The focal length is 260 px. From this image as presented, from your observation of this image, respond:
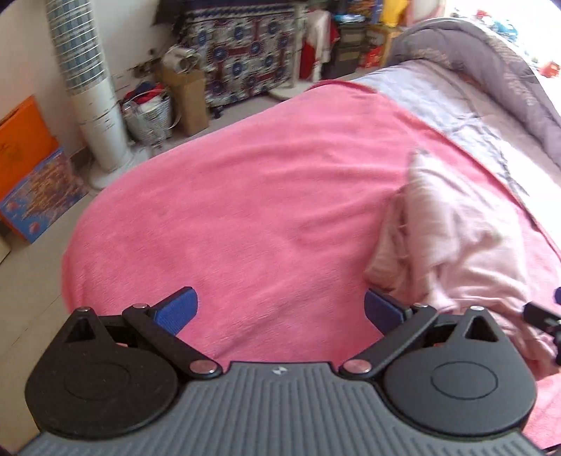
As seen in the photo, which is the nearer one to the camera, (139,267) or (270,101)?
(139,267)

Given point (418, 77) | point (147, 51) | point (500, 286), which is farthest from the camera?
point (147, 51)

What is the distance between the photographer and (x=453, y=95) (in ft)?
1.740

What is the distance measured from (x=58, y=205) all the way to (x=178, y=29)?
89.8cm

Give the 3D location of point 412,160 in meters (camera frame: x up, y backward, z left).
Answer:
(0.068, -0.235, -0.132)

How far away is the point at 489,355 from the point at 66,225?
1.225 meters

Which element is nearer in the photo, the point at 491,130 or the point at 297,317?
the point at 297,317

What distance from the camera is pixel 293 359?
0.169 meters

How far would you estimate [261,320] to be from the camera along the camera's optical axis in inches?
7.07

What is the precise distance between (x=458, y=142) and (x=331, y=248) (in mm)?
380

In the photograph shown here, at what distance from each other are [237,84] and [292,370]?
139.6 centimetres

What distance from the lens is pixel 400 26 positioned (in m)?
1.455

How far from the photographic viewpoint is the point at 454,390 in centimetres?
4.4

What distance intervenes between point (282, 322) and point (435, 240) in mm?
131

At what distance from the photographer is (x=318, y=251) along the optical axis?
0.723 feet

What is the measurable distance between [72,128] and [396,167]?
1245mm

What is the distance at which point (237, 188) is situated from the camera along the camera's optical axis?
240 millimetres

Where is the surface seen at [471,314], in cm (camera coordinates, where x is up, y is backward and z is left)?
(-3.4, -7.9, -7.5)

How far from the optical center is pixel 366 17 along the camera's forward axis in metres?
1.306

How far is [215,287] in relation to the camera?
0.190 m

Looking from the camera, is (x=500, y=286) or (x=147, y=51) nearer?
(x=500, y=286)

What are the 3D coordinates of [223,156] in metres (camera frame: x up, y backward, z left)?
(0.073, -0.256, 0.060)

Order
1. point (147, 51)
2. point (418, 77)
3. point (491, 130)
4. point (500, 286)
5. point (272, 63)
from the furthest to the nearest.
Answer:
point (272, 63)
point (147, 51)
point (418, 77)
point (491, 130)
point (500, 286)
